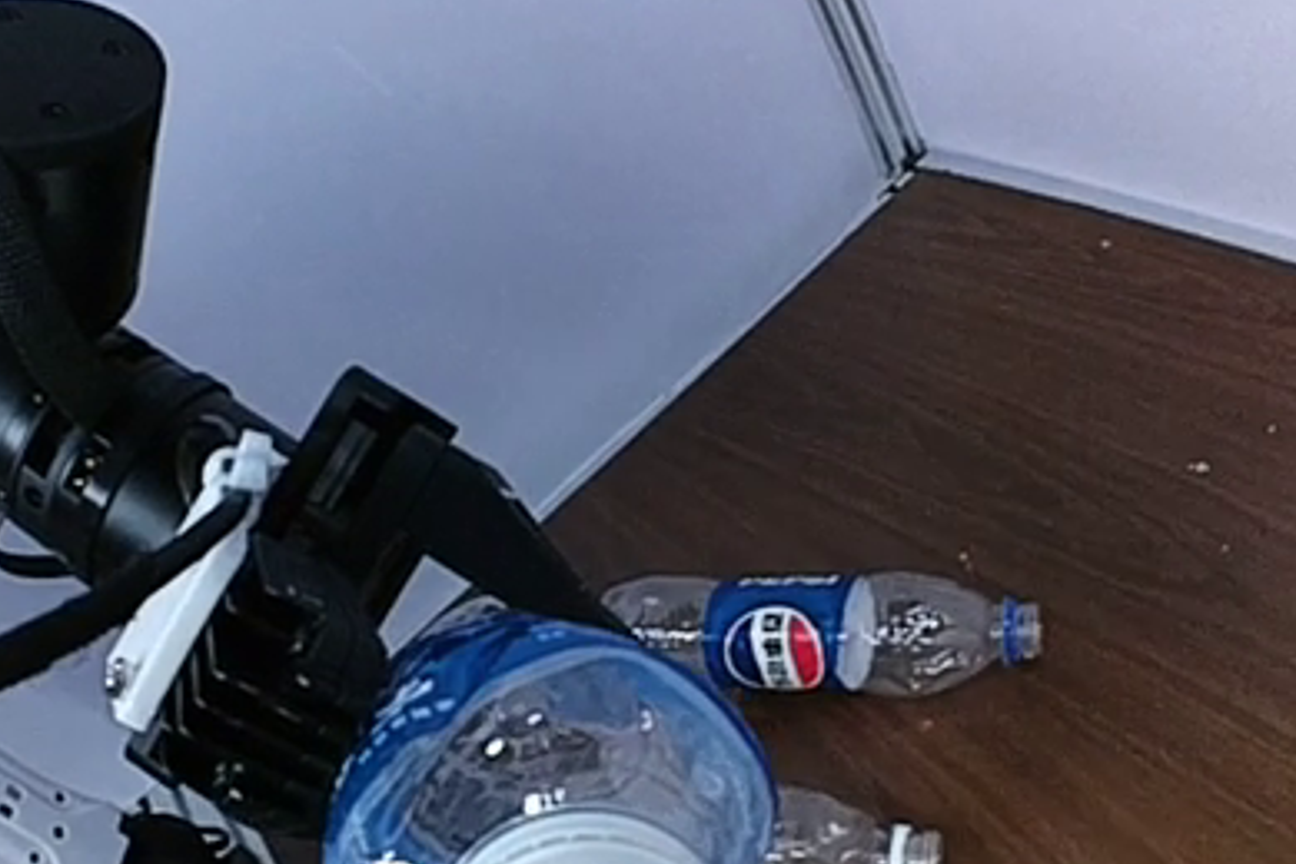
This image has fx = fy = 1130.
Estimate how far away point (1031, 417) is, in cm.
61.8
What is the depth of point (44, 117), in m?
0.192
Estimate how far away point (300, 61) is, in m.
0.651
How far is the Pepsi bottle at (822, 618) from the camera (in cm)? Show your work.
True size: about 5.6 cm
Opposite edges: (822, 576), (822, 689)
Size in the image = 689 - 576 = 113 px
Distance from the camera = focal length * true size / size in the image = 1130 * 5.6 / 113 = 56.0 cm
